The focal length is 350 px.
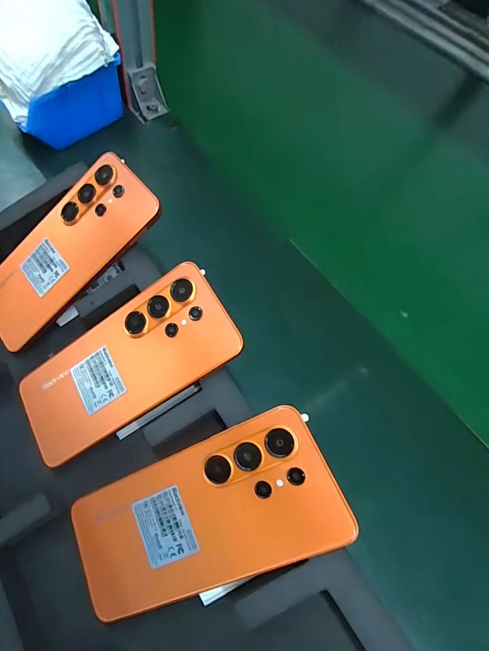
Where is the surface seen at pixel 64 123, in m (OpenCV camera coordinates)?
(-0.208, -0.223, 0.383)

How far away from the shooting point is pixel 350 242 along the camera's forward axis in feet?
2.184

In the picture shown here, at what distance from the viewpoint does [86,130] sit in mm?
410

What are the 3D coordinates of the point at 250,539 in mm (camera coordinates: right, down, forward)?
(1, 122, 186)

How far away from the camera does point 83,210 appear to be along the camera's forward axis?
0.876 ft

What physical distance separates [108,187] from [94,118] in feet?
0.679

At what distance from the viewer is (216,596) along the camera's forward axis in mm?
197

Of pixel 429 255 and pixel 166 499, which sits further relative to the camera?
pixel 429 255

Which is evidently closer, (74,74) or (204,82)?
(74,74)

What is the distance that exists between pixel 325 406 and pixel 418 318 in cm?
45.9

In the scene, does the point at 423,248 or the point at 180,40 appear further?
the point at 180,40

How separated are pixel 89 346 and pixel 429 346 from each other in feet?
2.077

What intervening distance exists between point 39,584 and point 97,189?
0.966 ft

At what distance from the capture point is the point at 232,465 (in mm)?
199

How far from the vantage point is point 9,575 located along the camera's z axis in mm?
194

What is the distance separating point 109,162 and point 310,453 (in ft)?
0.841

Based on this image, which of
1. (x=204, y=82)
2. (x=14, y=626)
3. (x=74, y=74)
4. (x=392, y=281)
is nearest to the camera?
(x=14, y=626)

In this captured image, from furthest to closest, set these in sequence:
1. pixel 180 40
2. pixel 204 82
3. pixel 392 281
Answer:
1. pixel 204 82
2. pixel 180 40
3. pixel 392 281

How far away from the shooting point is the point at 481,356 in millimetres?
702

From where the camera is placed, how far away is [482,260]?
706mm

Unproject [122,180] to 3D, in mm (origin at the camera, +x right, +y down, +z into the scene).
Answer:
(-100, -109, 269)

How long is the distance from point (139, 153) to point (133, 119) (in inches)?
2.50

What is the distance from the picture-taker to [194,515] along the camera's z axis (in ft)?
0.641
